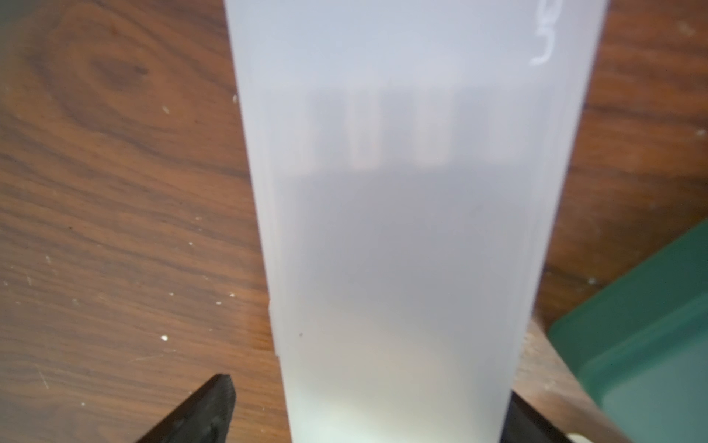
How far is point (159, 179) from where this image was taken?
0.089 m

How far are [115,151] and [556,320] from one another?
167 mm

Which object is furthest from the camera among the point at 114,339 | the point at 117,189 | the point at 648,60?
the point at 114,339

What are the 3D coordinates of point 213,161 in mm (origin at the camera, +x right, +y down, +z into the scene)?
(-48, -23, 84)

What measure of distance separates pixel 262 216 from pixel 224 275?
0.030 meters

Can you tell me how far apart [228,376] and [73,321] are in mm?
92

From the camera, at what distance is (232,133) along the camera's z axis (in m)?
0.081

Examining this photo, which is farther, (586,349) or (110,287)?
(110,287)

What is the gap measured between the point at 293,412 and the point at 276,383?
0.018 m

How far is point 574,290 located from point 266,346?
119mm

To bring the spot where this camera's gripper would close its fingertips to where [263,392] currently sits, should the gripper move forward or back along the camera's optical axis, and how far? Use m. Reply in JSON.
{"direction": "forward", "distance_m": 0.022}

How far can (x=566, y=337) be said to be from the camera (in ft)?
0.273

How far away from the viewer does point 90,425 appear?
0.144 m

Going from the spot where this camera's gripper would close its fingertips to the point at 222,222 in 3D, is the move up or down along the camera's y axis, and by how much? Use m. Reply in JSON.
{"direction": "up", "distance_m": 0.054}

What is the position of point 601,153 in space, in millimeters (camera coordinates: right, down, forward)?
(70, -22, 70)

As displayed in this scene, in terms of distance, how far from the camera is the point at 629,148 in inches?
2.72

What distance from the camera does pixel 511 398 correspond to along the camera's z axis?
0.260 ft

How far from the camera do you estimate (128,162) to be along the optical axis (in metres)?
0.088

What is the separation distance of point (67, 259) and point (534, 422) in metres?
0.179

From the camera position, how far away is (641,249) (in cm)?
7.7

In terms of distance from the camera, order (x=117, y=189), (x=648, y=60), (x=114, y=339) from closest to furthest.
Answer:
1. (x=648, y=60)
2. (x=117, y=189)
3. (x=114, y=339)

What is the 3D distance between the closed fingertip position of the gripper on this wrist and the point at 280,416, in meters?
0.055

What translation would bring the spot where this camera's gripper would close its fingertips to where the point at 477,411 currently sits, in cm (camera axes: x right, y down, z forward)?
(5.2, 1.9, 0.8)

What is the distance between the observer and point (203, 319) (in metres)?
0.107

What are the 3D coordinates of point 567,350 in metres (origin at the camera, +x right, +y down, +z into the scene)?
(0.070, 0.036, 0.081)

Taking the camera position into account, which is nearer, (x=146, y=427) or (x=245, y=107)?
(x=245, y=107)
